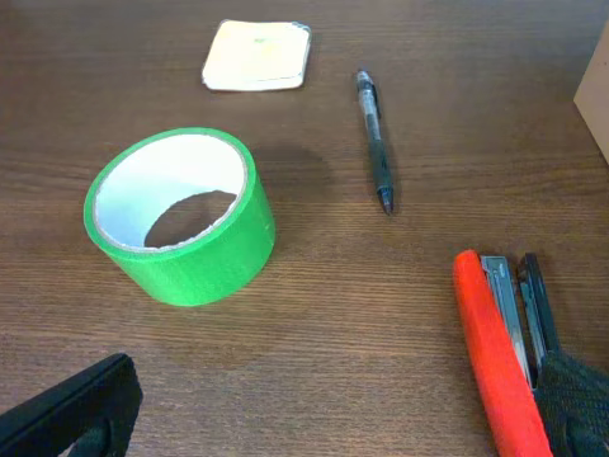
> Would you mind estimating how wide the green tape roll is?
0.099 m
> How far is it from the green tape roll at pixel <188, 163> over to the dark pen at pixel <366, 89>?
0.145 m
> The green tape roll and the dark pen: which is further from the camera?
the dark pen
